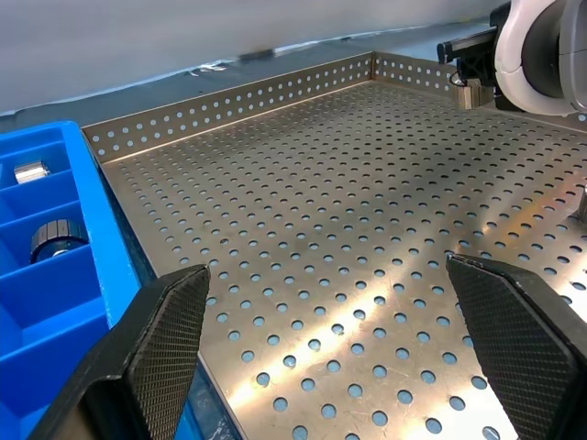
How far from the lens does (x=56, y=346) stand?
0.487 feet

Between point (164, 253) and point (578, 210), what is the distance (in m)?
0.294

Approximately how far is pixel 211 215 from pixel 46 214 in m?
0.112

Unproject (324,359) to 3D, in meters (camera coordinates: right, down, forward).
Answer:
(0.017, 0.067, 0.183)

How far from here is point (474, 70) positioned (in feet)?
0.802

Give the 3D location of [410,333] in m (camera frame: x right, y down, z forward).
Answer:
(0.062, 0.056, 0.190)

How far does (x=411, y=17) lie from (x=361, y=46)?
0.219 m

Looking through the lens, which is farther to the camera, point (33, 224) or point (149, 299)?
point (33, 224)

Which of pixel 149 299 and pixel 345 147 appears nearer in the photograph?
pixel 149 299

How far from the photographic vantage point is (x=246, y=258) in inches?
9.81

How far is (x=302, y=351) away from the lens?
18.8 centimetres

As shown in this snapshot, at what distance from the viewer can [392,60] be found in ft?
1.690

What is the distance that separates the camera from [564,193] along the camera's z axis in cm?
27.2

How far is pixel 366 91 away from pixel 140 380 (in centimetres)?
52.3

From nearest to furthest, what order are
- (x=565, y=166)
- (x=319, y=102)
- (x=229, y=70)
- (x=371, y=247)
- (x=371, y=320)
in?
(x=371, y=320) → (x=371, y=247) → (x=565, y=166) → (x=319, y=102) → (x=229, y=70)

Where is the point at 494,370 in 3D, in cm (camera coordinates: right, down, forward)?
(4.7, 3.3, 8.2)

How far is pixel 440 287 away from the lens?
213 millimetres

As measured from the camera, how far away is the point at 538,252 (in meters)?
0.229

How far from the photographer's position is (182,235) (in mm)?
277

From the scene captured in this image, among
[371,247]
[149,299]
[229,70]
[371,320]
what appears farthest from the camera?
[229,70]

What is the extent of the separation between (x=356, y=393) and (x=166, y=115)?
365 millimetres

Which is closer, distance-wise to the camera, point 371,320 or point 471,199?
point 371,320

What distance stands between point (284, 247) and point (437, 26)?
2.690ft
